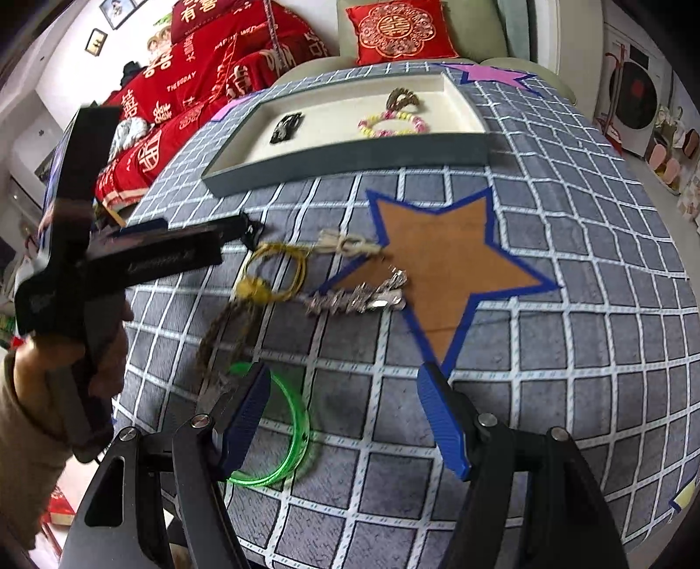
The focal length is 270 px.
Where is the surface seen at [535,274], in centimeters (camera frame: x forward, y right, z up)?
(14.2, 12.6, 1.6)

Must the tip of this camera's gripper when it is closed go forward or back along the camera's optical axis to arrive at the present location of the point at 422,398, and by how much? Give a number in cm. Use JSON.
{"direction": "back", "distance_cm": 2.3}

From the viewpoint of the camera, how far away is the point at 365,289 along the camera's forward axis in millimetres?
163

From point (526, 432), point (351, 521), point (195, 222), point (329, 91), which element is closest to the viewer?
point (526, 432)

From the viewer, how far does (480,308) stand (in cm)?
14.3

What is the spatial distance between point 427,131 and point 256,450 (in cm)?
31.2

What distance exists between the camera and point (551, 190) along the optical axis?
6.58 inches

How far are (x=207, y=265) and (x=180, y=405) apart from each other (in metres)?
0.12

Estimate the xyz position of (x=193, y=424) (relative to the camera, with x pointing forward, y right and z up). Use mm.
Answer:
(71, -49, -41)

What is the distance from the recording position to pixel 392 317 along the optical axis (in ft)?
0.51

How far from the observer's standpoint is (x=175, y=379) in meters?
0.17

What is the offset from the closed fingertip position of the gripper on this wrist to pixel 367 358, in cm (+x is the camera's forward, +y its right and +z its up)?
(1.9, 1.3, 0.3)

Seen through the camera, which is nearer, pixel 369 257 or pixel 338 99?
pixel 369 257

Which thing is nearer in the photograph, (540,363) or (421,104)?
(540,363)

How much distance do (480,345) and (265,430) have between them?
0.13 meters

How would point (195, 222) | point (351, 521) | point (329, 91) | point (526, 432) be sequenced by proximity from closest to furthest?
point (526, 432)
point (351, 521)
point (195, 222)
point (329, 91)

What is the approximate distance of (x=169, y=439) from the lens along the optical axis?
0.218 feet

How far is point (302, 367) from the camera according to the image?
15.5 cm

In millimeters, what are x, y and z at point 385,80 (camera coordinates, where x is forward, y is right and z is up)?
(286, 61, 310)

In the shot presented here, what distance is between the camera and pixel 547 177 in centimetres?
17.4

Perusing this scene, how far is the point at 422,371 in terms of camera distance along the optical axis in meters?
0.11

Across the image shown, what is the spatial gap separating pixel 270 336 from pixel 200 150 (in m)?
0.41

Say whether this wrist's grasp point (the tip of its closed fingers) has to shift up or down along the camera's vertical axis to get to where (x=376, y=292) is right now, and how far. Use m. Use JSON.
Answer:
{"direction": "up", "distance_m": 0.041}

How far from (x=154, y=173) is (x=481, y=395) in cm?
173.2

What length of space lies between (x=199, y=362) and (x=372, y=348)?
121 millimetres

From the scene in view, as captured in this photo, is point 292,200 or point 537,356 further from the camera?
point 292,200

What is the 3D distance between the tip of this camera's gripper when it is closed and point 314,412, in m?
0.03
